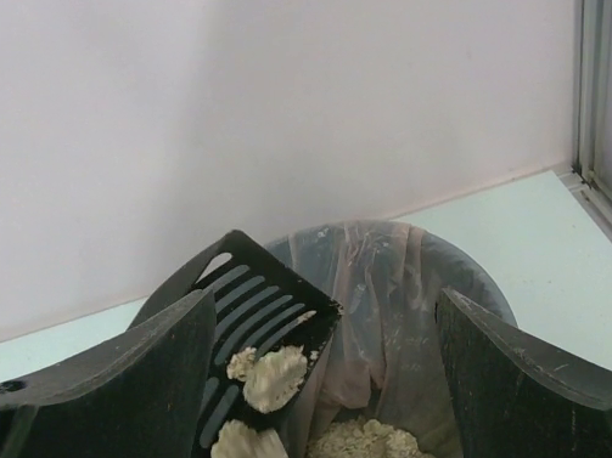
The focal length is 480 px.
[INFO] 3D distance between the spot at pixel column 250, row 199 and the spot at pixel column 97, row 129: 0.227 metres
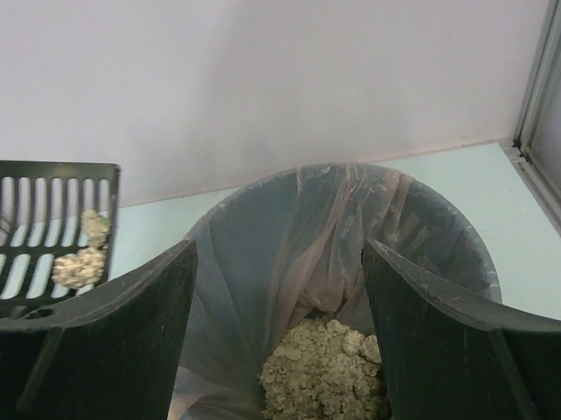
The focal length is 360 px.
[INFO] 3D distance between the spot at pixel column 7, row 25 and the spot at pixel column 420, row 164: 0.731 metres
